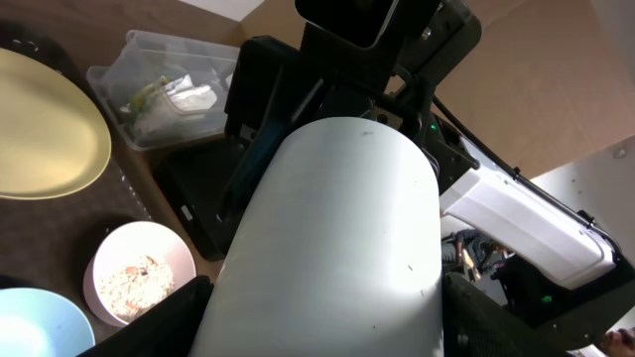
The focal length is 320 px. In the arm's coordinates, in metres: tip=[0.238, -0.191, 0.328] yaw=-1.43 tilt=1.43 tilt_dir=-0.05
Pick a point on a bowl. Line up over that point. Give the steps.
Bowl: at (142, 238)
Going straight down, the gripper lands at: (316, 292)
Gap right in the image ≈ 0.046 m, ignoring height (the point only appears left of the landing spot because of the viewpoint)
Gap up in the image ≈ 0.195 m
Image right, in the arm's axes = (cos(yaw), sin(yaw)) = (cos(-1.43), sin(-1.43)) = (0.140, -0.990)
Image up, in the arm's axes = (-sin(yaw), cos(yaw)) = (0.990, 0.140)
Move = gap right × image right + gap up × image up = 0.046 × (0.140, -0.990) + 0.195 × (0.990, 0.140) = (0.199, -0.018) m
Goal = tip + move = (0.238, -0.191) + (0.199, -0.018) = (0.437, -0.209) m
Distance to move = √(0.199² + (-0.018)²) = 0.200 m
Lined up to begin with (within 0.02 m)? 0.200 ≥ 0.02, so no
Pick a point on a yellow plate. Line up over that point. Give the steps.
Yellow plate: at (54, 129)
Going straight down, the gripper lands at: (316, 292)
Gap right in the image ≈ -0.098 m
Gap up in the image ≈ 0.278 m
Image right, in the arm's axes = (cos(yaw), sin(yaw)) = (cos(-1.43), sin(-1.43)) = (0.140, -0.990)
Image up, in the arm's axes = (-sin(yaw), cos(yaw)) = (0.990, 0.140)
Move = gap right × image right + gap up × image up = -0.098 × (0.140, -0.990) + 0.278 × (0.990, 0.140) = (0.262, 0.136) m
Goal = tip + move = (0.238, -0.191) + (0.262, 0.136) = (0.500, -0.055) m
Distance to move = √(0.262² + 0.136²) = 0.295 m
Lined up to begin with (within 0.02 m)? 0.295 ≥ 0.02, so no
